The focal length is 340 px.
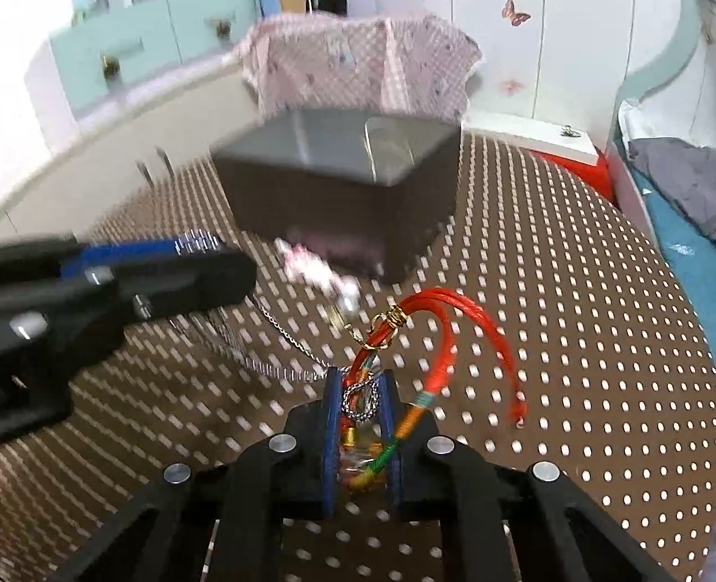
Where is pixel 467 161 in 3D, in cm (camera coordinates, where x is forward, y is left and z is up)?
(28.8, -9.9, 11.7)

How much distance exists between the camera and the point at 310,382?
154mm

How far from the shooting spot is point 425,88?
92.1 cm

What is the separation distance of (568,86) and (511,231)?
4.620ft

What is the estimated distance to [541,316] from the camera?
165 mm

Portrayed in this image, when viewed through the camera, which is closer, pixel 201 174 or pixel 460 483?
pixel 460 483

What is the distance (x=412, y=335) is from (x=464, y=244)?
3.07 inches

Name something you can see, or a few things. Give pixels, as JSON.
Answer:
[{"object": "red cord bracelet", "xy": [448, 343]}, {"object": "silver chain", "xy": [362, 401]}]

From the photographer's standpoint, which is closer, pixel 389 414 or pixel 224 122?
pixel 389 414

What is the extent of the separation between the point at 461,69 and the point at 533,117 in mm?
428

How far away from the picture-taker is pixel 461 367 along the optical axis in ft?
0.49

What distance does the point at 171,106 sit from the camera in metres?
0.69

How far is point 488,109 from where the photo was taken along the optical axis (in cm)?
131.7

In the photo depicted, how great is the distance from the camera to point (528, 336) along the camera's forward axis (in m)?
0.16

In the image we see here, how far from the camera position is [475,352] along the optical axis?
0.16 meters

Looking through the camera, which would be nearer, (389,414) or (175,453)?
(389,414)

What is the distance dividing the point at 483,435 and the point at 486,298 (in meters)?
0.08

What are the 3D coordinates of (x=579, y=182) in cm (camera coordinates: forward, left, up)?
(25.2, -19.7, 9.7)
